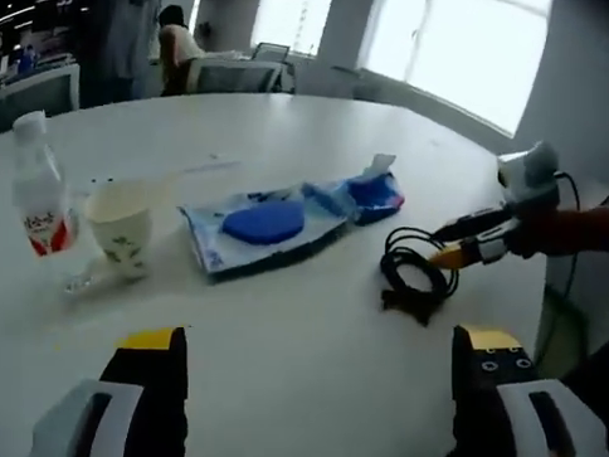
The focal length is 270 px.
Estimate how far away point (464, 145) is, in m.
0.94
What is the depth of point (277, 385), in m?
0.18
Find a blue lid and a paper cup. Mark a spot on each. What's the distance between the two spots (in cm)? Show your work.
Blue lid: pixel (271, 223), depth ≈ 31.9 cm
Paper cup: pixel (120, 205), depth ≈ 20.0 cm
Gap in the image plane ≈ 13.3 cm
Depth gap = 31.9 - 20.0 = 11.9 cm
Distance = √(gap in the image plane² + depth gap²) = √(13.3² + 11.9²) = 17.8 cm
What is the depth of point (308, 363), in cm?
20.3
